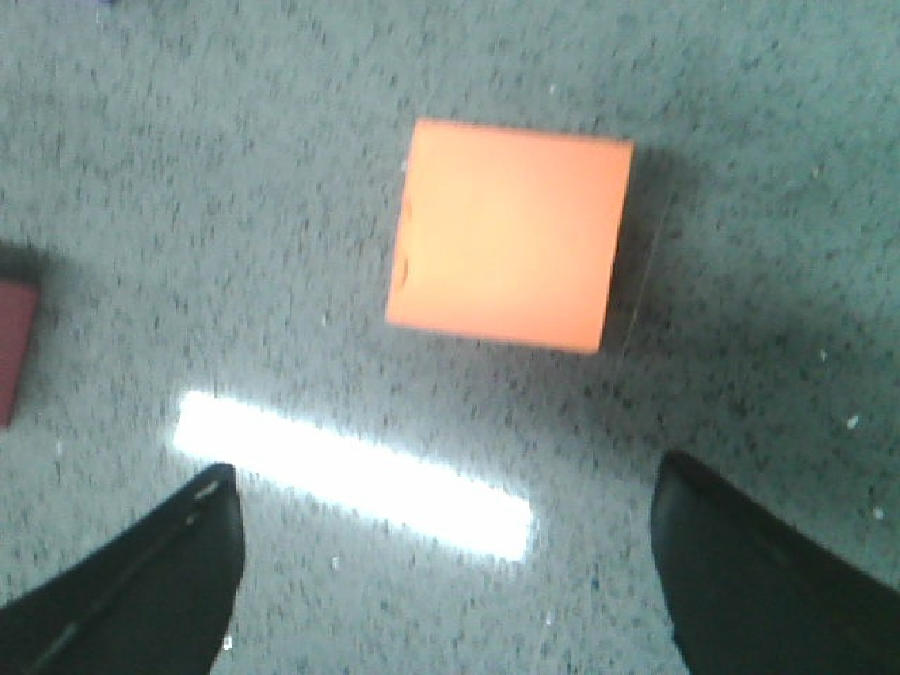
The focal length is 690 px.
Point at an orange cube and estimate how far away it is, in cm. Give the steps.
Position in the image: (511, 211)
Opposite edges: (399, 217), (615, 248)
Size in the image = √((615 − 399)² + (248 − 217)²) = 218 px
True size ≈ 6.1 cm
Distance from the camera = focal length × true size / size in the image = 690 × 6.1 / 218 = 19.3 cm
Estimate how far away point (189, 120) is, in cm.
27.0
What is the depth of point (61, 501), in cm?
27.2
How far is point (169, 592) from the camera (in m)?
0.088
